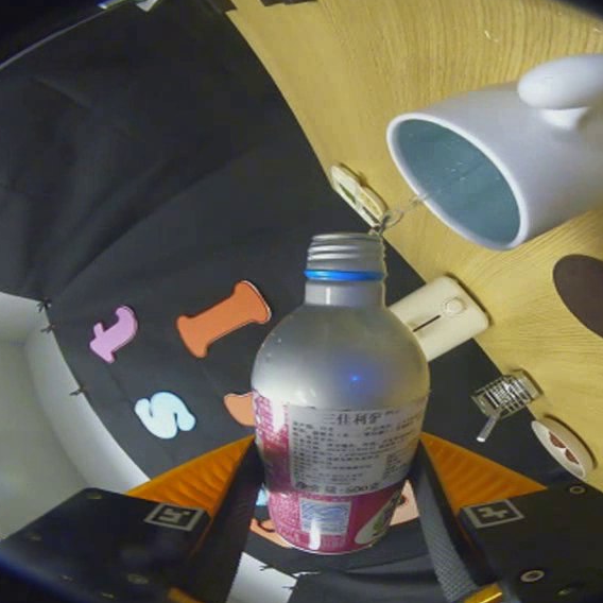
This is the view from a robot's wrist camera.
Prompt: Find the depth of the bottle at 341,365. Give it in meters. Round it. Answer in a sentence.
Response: Seen from the camera, the bottle at 341,365 lies at a depth of 0.10 meters.

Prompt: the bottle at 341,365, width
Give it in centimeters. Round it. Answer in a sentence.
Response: The real-world width of the bottle at 341,365 is close to 6 centimeters.

